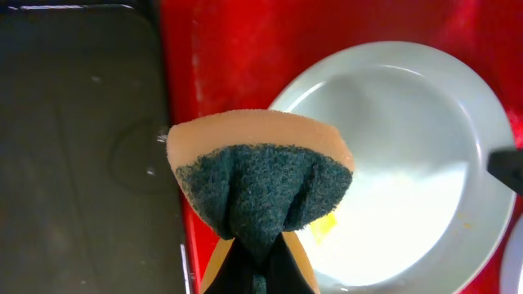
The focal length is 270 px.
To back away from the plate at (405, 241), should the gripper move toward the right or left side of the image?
left
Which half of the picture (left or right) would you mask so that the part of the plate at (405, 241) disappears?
right
